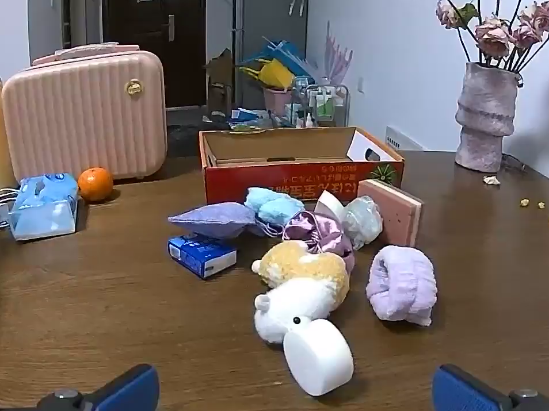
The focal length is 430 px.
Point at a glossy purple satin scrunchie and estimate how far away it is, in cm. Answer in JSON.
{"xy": [320, 230], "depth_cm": 52.6}
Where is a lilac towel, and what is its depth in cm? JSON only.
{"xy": [403, 284], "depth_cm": 42.0}
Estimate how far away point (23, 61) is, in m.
2.22
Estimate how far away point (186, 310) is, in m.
0.46
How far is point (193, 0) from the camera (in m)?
4.12
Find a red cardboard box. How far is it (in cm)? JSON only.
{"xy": [243, 152], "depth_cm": 85.5}
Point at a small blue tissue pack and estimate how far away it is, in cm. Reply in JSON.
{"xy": [205, 256], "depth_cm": 49.8}
